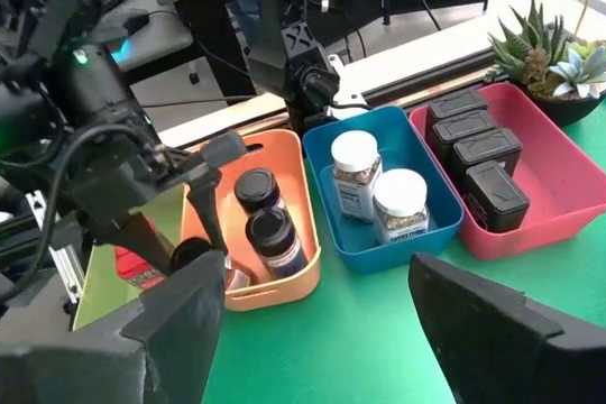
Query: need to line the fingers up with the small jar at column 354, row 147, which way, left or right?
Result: right
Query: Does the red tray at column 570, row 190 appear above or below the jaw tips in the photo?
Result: Above
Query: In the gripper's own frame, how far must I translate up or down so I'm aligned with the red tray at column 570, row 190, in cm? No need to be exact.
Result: 6 down
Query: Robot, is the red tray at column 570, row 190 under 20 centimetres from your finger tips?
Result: No
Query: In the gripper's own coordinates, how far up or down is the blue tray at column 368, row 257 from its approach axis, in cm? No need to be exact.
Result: 12 down
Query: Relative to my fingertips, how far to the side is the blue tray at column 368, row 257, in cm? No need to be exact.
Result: 7 right
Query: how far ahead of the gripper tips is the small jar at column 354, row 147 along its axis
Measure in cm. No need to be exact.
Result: 27
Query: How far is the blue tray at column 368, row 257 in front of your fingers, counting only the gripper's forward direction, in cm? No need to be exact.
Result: 23
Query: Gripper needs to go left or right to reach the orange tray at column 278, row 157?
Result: left
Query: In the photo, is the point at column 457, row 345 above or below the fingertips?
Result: Below
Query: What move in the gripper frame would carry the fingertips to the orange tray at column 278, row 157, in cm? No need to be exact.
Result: 2 left, 6 down, 40 forward
